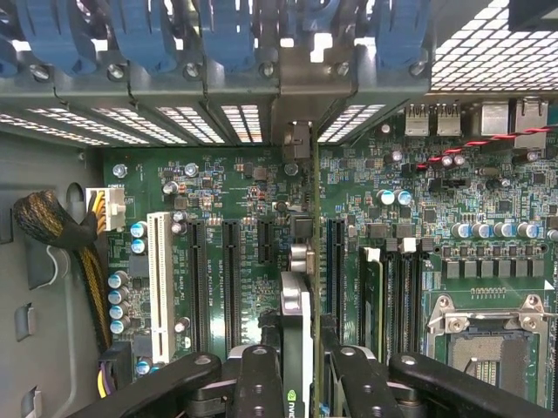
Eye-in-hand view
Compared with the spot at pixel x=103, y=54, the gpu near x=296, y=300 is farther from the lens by 2.0 in.
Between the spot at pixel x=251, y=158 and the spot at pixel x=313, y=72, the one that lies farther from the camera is the spot at pixel x=251, y=158.
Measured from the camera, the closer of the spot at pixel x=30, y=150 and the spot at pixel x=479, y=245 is the spot at pixel x=30, y=150.
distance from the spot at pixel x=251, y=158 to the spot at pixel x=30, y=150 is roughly 4.2 in
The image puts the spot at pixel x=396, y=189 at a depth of 8.1 in.
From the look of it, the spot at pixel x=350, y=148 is 8.0 in from the camera.
